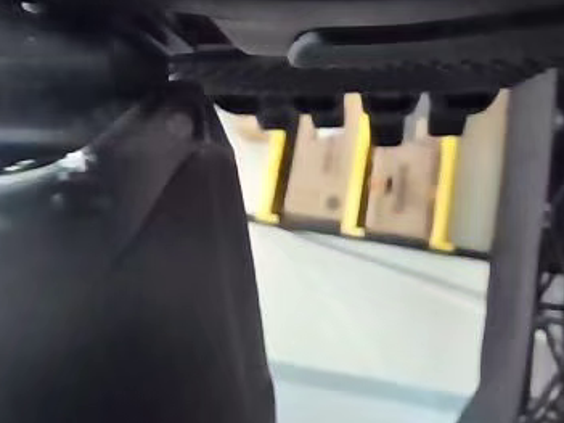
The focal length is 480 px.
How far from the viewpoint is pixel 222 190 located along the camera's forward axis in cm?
7.1

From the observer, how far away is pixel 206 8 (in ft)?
0.196

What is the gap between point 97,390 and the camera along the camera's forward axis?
0.064 meters

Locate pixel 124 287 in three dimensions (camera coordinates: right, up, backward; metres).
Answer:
(-0.019, -0.009, -0.061)

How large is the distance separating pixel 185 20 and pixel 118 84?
0.012 m

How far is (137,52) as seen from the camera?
0.063 meters

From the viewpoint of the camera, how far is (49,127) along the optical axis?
0.061 metres

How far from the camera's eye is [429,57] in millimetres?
69

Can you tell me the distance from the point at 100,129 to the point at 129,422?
38mm

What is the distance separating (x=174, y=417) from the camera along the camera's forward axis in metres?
0.070

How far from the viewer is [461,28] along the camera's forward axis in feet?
0.201

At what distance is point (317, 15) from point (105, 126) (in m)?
0.030

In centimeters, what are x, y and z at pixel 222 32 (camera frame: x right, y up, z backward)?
(-0.8, 2.5, -6.6)

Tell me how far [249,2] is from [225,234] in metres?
0.032

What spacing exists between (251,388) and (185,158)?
0.036 meters

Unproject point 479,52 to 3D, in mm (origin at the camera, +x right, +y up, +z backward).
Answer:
(28, 22, -66)

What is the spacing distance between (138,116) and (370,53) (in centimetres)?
3.4

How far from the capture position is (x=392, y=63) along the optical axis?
72 millimetres
